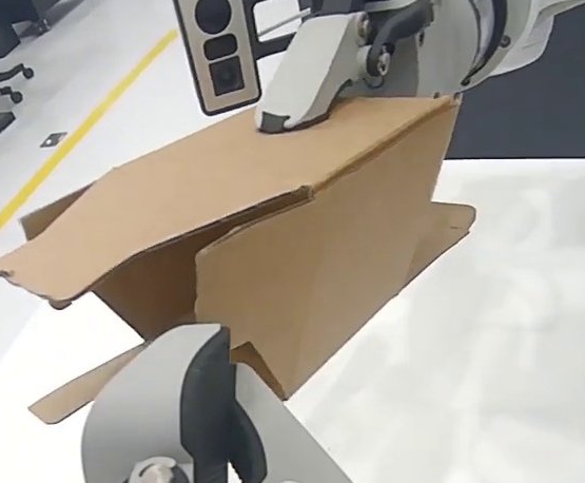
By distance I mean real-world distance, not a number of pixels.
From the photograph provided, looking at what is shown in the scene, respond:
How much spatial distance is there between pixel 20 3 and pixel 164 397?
4479 mm

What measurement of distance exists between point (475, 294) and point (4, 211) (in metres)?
2.152

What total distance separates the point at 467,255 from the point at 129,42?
319.1cm

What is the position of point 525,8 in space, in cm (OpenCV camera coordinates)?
(10.9, -10.8, 28.1)

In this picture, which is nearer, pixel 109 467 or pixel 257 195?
pixel 109 467

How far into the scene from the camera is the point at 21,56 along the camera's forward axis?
3.671 metres

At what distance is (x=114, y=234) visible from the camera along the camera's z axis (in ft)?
0.416

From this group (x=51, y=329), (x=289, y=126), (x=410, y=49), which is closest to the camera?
(x=289, y=126)

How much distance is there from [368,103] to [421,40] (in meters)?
0.054

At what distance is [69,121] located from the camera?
2.588m

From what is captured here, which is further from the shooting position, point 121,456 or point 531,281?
point 531,281

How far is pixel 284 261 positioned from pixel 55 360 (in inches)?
15.86

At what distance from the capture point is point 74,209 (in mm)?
145

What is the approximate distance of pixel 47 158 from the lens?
7.674 feet

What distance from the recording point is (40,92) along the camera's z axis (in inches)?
119.13

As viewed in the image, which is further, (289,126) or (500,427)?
(500,427)

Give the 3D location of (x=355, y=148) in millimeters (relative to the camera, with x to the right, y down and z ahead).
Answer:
(16, -24, 148)

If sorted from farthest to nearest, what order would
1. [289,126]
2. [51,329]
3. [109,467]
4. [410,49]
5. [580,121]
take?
[580,121] > [51,329] > [410,49] > [289,126] > [109,467]

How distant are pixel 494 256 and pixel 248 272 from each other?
0.351m

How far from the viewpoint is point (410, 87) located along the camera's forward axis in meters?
0.226

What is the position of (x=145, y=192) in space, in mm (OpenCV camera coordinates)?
(-42, -14, 149)

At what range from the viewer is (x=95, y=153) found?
2.264 metres

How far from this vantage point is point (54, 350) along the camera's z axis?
46.5 centimetres
